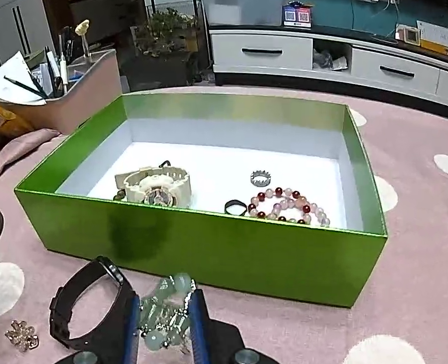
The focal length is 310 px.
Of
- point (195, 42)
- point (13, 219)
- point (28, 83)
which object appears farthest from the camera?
point (195, 42)

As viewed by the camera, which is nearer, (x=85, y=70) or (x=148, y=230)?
(x=148, y=230)

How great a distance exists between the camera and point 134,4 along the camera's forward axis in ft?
10.962

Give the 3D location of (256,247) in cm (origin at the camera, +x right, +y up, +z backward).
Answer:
(2.0, -3.9, -18.6)

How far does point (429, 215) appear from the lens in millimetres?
280

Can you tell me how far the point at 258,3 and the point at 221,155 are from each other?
158.5 cm

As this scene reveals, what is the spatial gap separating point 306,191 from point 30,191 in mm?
263

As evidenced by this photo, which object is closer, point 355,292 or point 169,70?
point 355,292

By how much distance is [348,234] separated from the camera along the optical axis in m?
0.164

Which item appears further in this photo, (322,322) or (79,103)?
(79,103)

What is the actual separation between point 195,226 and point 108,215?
62 mm

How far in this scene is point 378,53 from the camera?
1544 millimetres

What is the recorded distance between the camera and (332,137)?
13.51 inches

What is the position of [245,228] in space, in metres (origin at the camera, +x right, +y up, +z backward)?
(0.013, -0.027, -0.178)

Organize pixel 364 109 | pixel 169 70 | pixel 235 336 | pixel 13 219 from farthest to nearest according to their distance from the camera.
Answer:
1. pixel 169 70
2. pixel 364 109
3. pixel 13 219
4. pixel 235 336

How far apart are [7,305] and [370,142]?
469 millimetres

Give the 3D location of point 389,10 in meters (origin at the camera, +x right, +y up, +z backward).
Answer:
(1.151, 1.155, -1.606)

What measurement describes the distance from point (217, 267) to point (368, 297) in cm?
12.2

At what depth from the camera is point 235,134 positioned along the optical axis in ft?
1.214

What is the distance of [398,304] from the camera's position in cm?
20.1

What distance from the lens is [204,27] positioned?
5.947 ft

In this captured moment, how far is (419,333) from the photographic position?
17.8cm

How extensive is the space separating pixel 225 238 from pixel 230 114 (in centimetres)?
20.5
